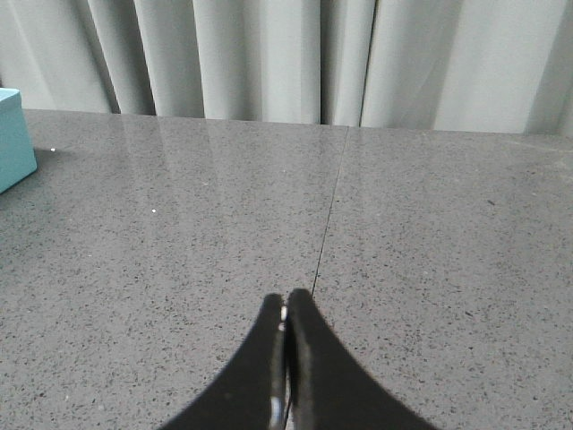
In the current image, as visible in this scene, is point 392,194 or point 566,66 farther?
point 566,66

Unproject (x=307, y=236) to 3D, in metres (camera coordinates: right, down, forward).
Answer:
(0.024, 0.031, 0.439)

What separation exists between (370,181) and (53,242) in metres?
0.349

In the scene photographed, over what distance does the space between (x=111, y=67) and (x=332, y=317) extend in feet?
1.839

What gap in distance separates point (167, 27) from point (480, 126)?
485 millimetres

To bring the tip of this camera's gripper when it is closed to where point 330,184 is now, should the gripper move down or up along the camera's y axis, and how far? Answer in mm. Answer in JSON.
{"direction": "up", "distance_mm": 55}

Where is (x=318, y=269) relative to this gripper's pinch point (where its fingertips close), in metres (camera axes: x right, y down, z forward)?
(0.028, 0.026, 0.281)

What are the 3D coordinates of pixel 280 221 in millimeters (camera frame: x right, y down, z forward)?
(-3, 18, 462)

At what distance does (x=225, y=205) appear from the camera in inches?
19.36

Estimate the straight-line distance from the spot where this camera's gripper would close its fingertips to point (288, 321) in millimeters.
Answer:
23

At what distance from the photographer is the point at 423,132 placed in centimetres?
63.9

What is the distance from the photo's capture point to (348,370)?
0.249ft

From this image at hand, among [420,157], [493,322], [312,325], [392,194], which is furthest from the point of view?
[420,157]

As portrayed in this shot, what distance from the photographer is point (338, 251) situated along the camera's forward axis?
41.8cm

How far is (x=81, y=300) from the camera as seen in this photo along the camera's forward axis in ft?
1.227

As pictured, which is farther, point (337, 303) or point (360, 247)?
point (360, 247)

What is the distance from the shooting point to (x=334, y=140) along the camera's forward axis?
0.628m

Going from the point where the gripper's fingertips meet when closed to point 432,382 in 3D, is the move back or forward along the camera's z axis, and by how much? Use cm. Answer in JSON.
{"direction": "forward", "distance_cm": 18.2}

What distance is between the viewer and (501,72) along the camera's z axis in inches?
23.49

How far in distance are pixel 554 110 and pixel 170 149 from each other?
0.537m

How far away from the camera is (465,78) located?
2.040 ft

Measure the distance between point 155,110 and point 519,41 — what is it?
1.846ft

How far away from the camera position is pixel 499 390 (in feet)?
0.958

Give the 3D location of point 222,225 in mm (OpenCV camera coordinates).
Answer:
(-64, 21, 459)

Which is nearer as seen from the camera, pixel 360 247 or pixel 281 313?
pixel 281 313

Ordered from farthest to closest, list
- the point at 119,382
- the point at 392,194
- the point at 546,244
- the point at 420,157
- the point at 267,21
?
1. the point at 267,21
2. the point at 420,157
3. the point at 392,194
4. the point at 546,244
5. the point at 119,382

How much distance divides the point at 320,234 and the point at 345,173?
0.425 feet
